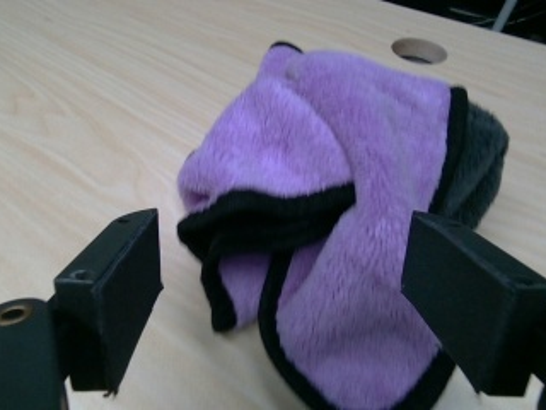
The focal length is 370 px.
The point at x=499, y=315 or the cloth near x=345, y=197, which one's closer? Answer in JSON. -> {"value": "point at x=499, y=315"}
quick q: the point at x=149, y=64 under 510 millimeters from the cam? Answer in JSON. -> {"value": true}
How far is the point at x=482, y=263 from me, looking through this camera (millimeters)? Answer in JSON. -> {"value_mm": 75}
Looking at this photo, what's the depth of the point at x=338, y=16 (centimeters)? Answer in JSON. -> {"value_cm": 39.1}
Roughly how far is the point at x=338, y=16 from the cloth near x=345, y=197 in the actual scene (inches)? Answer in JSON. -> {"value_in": 12.4}
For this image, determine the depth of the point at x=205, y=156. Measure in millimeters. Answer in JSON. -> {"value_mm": 163}
